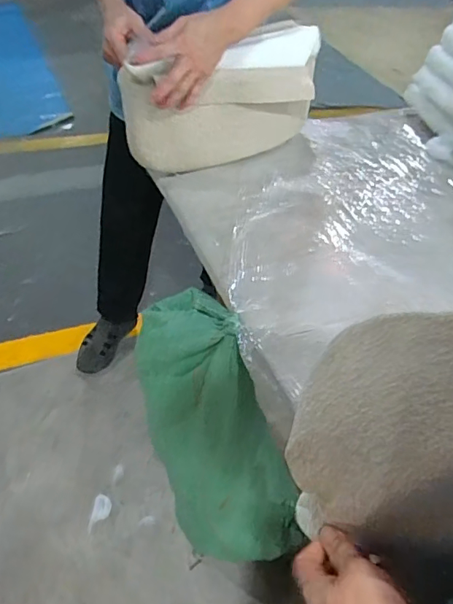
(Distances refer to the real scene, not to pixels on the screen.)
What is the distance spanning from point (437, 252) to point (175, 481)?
27.57 inches

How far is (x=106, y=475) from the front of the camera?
1.32 metres

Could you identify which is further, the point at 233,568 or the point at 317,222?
the point at 233,568

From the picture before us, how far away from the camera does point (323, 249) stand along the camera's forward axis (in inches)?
33.19

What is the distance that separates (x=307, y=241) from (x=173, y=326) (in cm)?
28.4

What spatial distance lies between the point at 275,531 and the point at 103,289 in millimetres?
868

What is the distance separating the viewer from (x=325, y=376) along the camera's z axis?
412 mm

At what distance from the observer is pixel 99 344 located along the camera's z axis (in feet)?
5.13

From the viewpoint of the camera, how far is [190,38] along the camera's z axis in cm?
79.0

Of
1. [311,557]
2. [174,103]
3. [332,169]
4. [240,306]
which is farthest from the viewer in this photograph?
[332,169]

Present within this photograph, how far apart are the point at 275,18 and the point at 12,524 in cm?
131.0

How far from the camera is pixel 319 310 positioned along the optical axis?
74.1 cm

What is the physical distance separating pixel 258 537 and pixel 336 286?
0.58m

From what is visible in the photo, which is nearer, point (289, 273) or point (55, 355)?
point (289, 273)

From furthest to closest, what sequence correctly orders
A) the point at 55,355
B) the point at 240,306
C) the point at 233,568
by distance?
1. the point at 55,355
2. the point at 233,568
3. the point at 240,306

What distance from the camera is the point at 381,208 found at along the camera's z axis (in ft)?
3.11

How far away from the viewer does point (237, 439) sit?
2.950 feet

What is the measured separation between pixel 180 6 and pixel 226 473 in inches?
34.62

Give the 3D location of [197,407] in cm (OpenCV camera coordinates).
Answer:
(-5.2, 19.1, 86.7)

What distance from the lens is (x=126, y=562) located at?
3.837ft

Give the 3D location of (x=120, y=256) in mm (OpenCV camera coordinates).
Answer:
(-316, -135, 1446)

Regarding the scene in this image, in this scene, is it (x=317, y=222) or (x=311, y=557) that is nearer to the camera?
(x=311, y=557)

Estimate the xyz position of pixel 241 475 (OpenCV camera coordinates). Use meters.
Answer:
(0.030, 0.342, 0.947)
